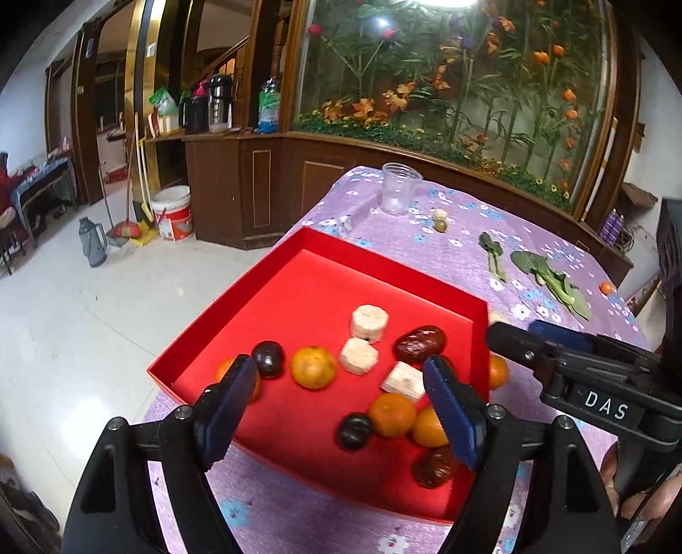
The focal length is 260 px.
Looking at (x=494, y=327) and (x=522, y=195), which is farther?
(x=522, y=195)

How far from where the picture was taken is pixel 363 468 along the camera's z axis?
15.1 centimetres

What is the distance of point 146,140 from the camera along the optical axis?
1204mm

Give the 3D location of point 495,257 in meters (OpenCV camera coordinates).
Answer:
(0.277, -0.054, 0.408)

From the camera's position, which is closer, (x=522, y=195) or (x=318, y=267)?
(x=318, y=267)

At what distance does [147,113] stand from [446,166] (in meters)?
1.927

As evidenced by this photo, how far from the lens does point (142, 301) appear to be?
3.806 ft

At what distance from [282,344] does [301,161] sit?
1.344 meters

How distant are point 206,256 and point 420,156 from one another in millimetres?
1389

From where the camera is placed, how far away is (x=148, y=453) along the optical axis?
0.056m

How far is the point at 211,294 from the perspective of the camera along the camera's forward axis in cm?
128.5

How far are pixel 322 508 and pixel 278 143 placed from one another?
4.967 feet

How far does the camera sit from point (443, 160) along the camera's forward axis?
1173mm

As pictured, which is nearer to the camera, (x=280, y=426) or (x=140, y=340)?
(x=280, y=426)

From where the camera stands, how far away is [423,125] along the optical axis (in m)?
1.135

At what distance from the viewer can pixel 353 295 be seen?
280 mm

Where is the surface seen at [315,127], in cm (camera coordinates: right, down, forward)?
(-13.7, -87.1, 123.3)
